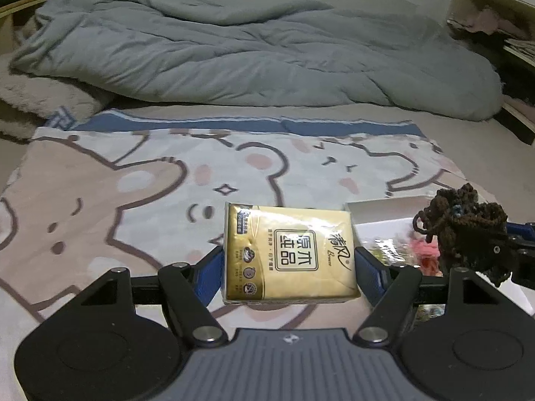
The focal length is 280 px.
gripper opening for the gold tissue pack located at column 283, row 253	64 mm
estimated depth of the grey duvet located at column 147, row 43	583 mm
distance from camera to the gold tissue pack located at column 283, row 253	134 mm
